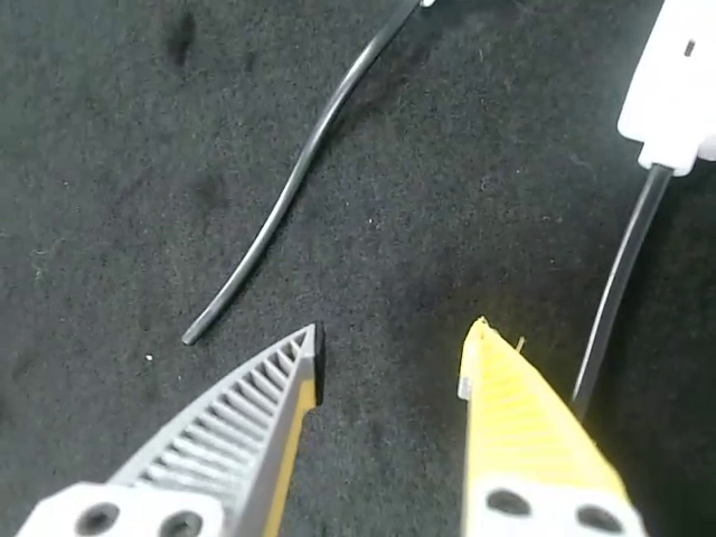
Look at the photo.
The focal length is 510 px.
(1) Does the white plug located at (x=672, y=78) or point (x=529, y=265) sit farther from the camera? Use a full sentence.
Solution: Comparing the white plug located at (x=672, y=78) with point (x=529, y=265), the object at greater depth is point (x=529, y=265).
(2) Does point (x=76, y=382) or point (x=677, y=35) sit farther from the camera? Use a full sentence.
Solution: Comparing point (x=76, y=382) with point (x=677, y=35), the object at greater depth is point (x=76, y=382).
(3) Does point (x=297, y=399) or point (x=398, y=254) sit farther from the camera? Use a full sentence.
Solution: Comparing point (x=297, y=399) with point (x=398, y=254), the object at greater depth is point (x=398, y=254).
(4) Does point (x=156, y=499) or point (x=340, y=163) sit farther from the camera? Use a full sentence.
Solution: Comparing point (x=156, y=499) with point (x=340, y=163), the object at greater depth is point (x=340, y=163).
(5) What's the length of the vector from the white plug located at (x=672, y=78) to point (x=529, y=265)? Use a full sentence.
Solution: A straight line from the white plug located at (x=672, y=78) to point (x=529, y=265) would be 5.7 cm long.
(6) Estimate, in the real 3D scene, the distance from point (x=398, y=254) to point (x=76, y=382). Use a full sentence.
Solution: Measured point to point, point (x=398, y=254) and point (x=76, y=382) are 13.0 cm apart.
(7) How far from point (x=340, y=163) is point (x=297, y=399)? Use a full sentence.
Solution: Measured in 3D, the distance from point (x=297, y=399) to point (x=340, y=163) is 8.7 cm.
